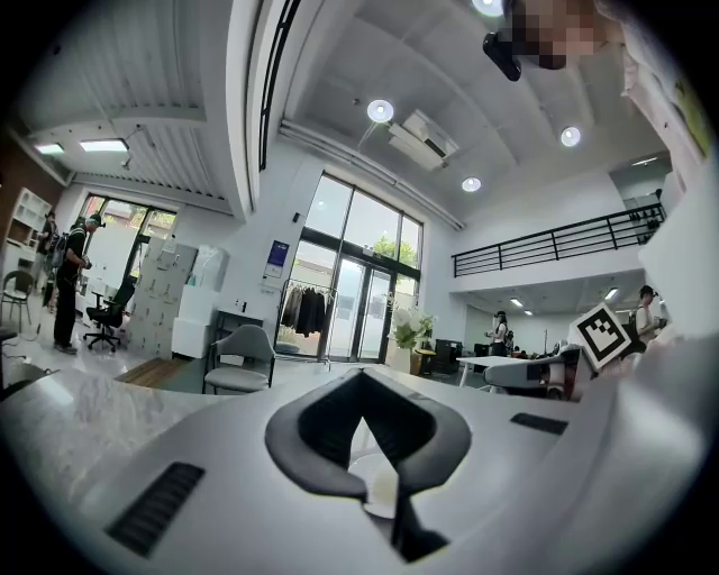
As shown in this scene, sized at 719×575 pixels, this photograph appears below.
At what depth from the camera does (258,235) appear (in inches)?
110.68

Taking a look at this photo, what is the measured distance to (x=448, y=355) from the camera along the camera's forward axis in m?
3.76

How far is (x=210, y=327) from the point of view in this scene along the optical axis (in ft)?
6.48

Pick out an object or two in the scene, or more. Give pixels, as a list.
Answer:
- plate (376, 490)

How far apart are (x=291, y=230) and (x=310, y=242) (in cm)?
51.4

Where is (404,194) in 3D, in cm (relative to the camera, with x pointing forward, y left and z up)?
(456.2, -132.6, 273.6)

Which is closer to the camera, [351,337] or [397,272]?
[351,337]

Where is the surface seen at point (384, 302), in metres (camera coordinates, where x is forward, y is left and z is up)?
(4.327, -0.640, -0.385)

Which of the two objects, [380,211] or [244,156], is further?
[380,211]

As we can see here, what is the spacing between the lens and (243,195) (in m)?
2.07

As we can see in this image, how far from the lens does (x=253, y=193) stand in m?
2.30

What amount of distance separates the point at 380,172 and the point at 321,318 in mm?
3878

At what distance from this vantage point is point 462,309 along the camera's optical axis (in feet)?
17.19

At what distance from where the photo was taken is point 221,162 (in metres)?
1.33

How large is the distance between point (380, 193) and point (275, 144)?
296.0 cm

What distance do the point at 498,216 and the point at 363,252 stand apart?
4349mm

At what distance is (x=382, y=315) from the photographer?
4252 mm
